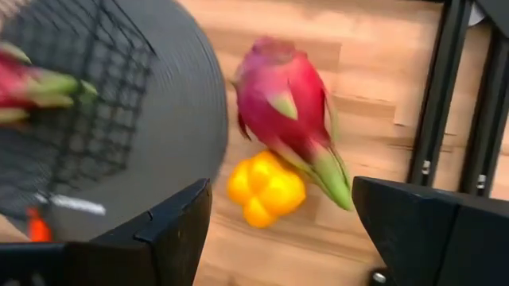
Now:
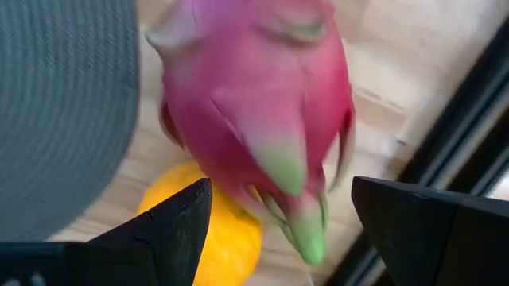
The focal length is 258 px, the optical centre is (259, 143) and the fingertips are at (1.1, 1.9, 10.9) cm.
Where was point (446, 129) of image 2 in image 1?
[429, 107]
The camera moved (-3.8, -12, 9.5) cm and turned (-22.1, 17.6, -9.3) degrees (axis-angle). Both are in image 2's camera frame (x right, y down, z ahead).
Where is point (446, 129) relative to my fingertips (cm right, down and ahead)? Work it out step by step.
Match in image 1: (429, 107)
Lens distortion: small
Corrected for the turn = (429, 107) rotated by (22.1, -17.6, 9.3) degrees = (354, 30)
Shift in y = 30 - 129 = -99 px
Pixels from centre = 30 - 143 = -113 px
Depth = (focal length · move down - pixels from centre · move ahead) / shift = (258 · (-12) - (-113) · 9.5) / (-99) = (-3096 - (-1073.5)) / (-99) = -2022.5 / (-99) = 20.4 cm
Right of the camera ≈ 15.0 cm
Down from the camera ≈ -1.1 cm
From the fingertips = (right, down, depth) - fingertips = (15.0, -1.1, 20.4) - (1.1, 1.9, 10.9) = (13.9, -3.0, 9.5) cm
If I closed now, would that point be between the fingertips? no
